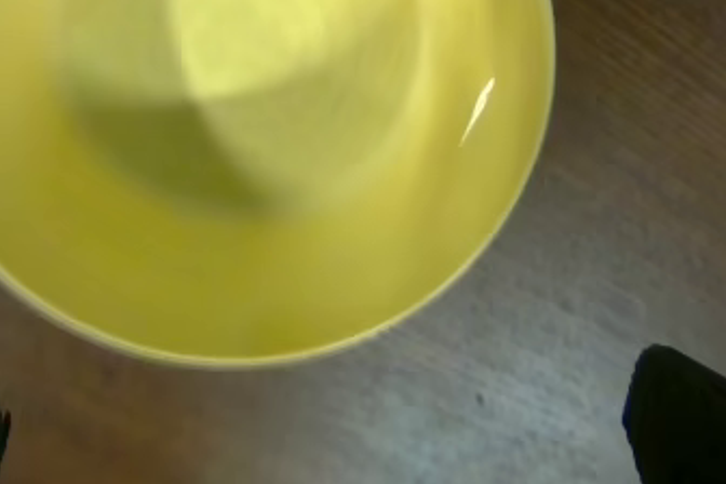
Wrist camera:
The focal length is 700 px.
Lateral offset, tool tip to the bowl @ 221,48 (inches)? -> 0.9 inches left.
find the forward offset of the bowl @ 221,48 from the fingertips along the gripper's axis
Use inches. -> 3.6 inches.
